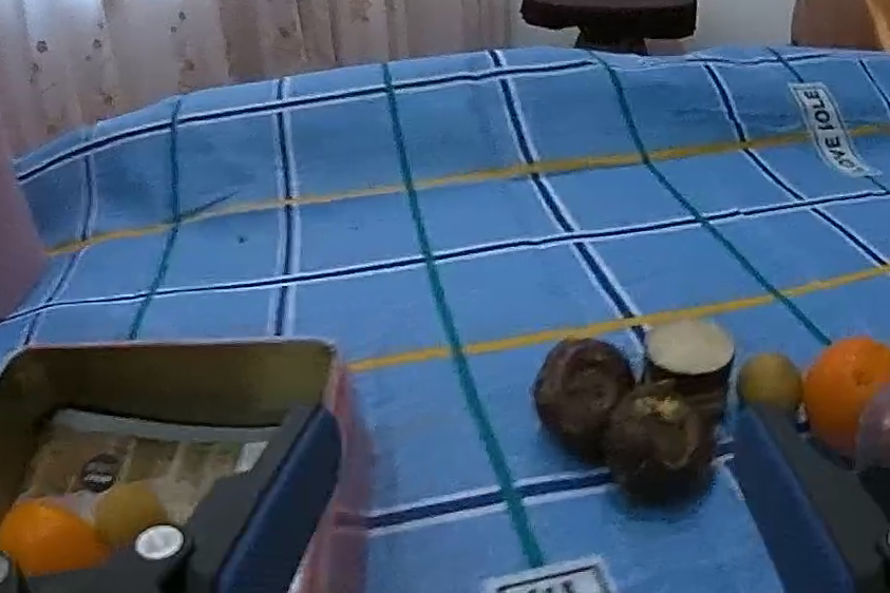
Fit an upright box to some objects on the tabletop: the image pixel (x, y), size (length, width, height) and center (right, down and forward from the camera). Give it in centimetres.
dark brown mushroom: [660, 447]; [3.3, 2.9, 3.0]; [6.8, 5.2, 19.7] cm

